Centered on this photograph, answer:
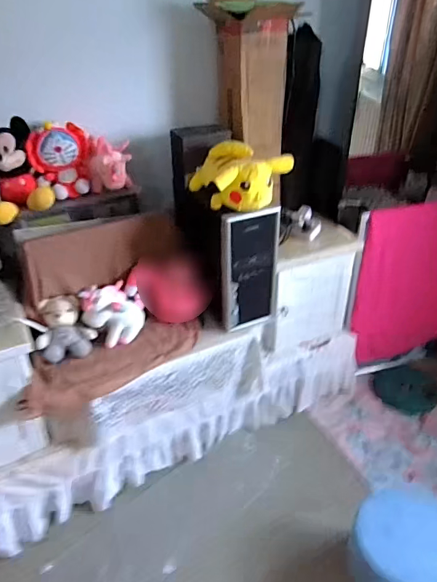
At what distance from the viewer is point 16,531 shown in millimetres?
1384

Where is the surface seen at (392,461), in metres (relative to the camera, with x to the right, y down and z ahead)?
(0.682, 0.667, 1.724)

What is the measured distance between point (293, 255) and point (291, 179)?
358 millimetres

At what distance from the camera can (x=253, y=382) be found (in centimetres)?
167.5

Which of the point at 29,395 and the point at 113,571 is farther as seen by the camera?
the point at 113,571

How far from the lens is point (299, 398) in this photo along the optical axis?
1866 millimetres

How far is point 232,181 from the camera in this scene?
4.091ft

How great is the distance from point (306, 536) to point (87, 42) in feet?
6.46

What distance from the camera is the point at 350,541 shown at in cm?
156.5

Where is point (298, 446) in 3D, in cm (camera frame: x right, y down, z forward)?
(32.9, 64.4, 181.6)

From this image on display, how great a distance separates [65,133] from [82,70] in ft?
1.13

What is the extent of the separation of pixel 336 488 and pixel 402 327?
76.8 centimetres

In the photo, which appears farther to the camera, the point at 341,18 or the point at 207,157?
the point at 341,18

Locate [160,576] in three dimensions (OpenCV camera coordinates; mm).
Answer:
(-205, 1014, 1563)

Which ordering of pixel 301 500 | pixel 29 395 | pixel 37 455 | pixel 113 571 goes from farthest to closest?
1. pixel 301 500
2. pixel 113 571
3. pixel 37 455
4. pixel 29 395

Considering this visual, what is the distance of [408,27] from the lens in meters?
2.36

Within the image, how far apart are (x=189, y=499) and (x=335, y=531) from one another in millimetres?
558

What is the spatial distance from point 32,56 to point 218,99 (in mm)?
655

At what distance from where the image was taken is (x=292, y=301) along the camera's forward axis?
1.67m

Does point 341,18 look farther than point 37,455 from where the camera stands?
Yes

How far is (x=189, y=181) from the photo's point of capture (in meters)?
1.46

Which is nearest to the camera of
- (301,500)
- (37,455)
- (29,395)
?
(29,395)

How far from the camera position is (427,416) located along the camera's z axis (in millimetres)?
2044
